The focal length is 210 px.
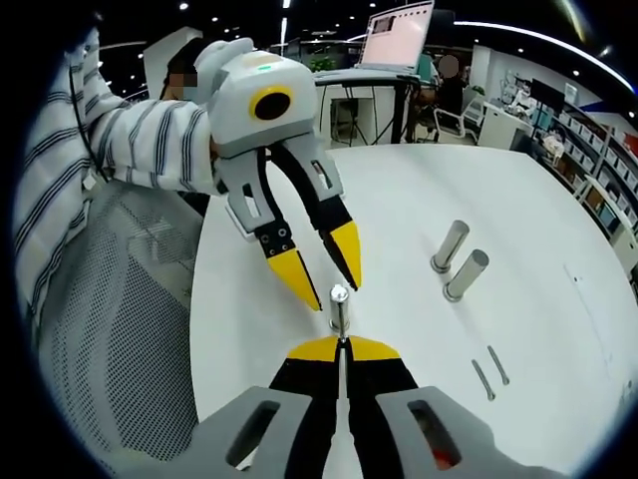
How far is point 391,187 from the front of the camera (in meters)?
0.333

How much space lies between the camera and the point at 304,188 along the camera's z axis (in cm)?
16.0

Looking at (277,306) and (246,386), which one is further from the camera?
(277,306)

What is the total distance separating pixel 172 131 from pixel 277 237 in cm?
17.4

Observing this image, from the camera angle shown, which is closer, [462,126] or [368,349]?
[368,349]

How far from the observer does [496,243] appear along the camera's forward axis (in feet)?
0.813

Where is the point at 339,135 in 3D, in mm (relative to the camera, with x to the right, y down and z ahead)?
(86, -1353, 2367)

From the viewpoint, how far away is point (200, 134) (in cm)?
15.1

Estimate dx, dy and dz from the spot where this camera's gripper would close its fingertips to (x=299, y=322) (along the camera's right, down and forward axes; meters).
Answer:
(-0.035, 0.012, 0.064)

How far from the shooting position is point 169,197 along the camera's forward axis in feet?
0.808

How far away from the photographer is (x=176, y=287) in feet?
0.719

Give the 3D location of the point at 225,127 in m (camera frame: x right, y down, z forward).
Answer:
(-0.065, -0.071, 0.102)

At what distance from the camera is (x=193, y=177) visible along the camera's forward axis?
6.91 inches

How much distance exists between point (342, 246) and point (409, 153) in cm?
38.8

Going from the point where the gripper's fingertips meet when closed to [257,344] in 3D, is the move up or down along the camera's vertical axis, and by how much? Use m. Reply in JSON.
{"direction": "down", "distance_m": 0.031}

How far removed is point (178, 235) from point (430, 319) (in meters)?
0.339

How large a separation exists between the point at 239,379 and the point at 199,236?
22.7 cm

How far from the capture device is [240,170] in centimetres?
13.5

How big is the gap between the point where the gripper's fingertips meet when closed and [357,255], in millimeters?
61

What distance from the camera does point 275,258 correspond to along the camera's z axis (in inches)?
5.28

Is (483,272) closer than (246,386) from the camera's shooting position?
No

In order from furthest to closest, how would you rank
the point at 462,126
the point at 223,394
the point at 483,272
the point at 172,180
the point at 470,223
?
the point at 462,126 > the point at 470,223 > the point at 483,272 > the point at 172,180 > the point at 223,394

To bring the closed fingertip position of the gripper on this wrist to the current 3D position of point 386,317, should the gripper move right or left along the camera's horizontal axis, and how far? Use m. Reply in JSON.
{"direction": "right", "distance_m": 0.048}

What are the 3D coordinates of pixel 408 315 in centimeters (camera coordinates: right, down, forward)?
(7.4, 7.0, 19.0)

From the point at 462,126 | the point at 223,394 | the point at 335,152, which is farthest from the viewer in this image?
the point at 462,126

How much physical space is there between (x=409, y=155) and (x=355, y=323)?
1.276ft

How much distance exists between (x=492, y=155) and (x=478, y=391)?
670 mm
